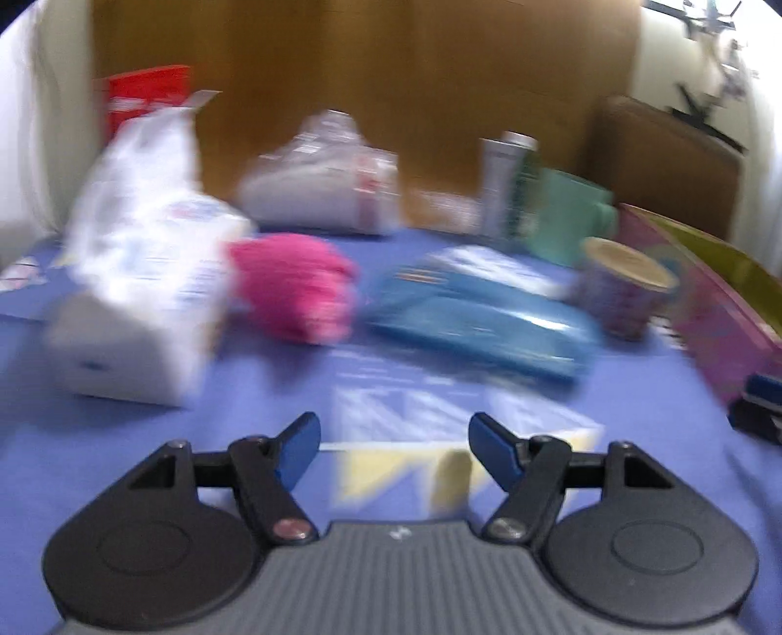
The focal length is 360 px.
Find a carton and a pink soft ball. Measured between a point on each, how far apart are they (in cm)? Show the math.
Carton: pixel (507, 186), depth ≈ 32.8 cm
Pink soft ball: pixel (293, 285), depth ≈ 17.0 cm
Difference across the image ≈ 19.8 cm
Depth difference = 32.8 - 17.0 = 15.8 cm
Distance = √(difference across the image² + depth difference²) = √(19.8² + 15.8²) = 25.3 cm
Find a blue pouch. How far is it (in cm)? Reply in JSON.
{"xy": [480, 323], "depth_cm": 19.8}
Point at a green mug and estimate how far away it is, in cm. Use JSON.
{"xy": [572, 219], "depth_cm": 33.5}
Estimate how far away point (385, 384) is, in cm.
18.4
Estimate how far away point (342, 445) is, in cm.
15.0
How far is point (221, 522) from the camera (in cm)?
5.6
